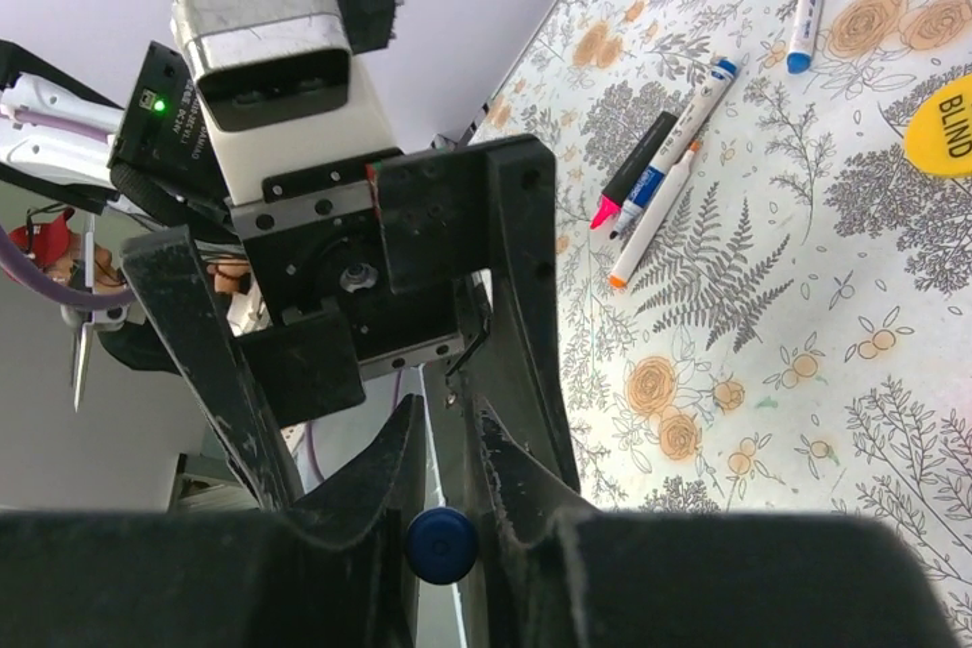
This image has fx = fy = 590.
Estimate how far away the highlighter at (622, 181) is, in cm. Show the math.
Actual size ≈ 9.9 cm
Endpoints: (592, 229), (667, 112)
Apparent size = √((667 − 592)² + (229 − 112)²) = 139 px
Depth = focal length × actual size / apparent size = 590 × 9.9 / 139 = 42.0 cm
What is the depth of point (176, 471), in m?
2.291
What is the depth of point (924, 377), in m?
0.251
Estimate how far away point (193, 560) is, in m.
0.033
